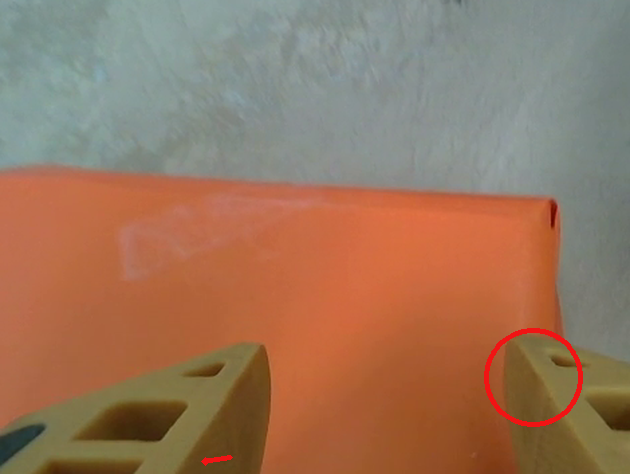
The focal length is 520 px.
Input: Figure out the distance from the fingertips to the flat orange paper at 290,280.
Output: 4.9 cm
